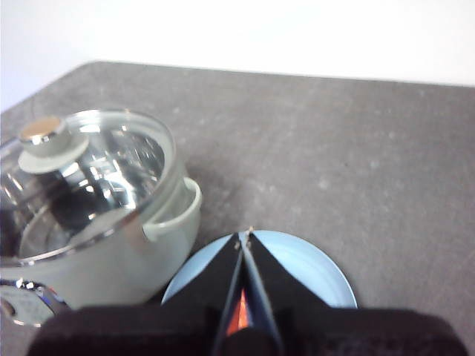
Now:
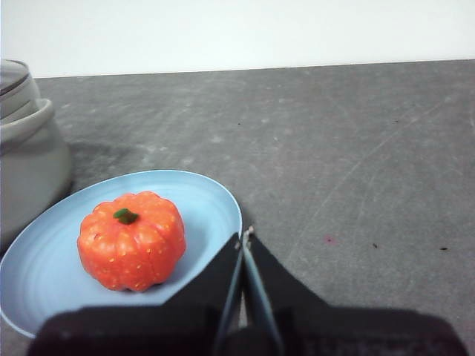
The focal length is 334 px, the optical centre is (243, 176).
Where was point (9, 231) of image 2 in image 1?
[157, 287]
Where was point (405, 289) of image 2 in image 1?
out of view
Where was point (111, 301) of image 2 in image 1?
out of view
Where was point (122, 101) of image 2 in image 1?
[228, 111]
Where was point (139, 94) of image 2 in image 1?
[243, 103]
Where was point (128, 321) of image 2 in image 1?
on the gripper
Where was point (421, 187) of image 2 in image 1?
out of view
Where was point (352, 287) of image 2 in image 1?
out of view
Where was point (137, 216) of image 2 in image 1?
hidden
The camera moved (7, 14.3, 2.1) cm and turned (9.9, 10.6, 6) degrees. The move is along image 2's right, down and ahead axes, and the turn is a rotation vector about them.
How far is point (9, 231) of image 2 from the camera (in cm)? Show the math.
Match in image 1: (157, 287)
Lens distortion: small
With the camera's turn undone = (157, 287) rotated by (-9.9, -10.6, -6) degrees = (94, 380)
Disparity in y = 380 − 231 = 149 px
Pixels from centre = 380 − 176 = 204 px
Depth = (focal length × move down − pixels from centre × move ahead) / disparity = (334 × 14.3 − 204 × 2.1) / 149 = (4776.2 − 428.4) / 149 = 4347.8 / 149 = 29.2 cm
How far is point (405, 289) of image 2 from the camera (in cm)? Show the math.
Match in image 1: out of view, so can't triangulate
Depth ≈ 24.5 cm
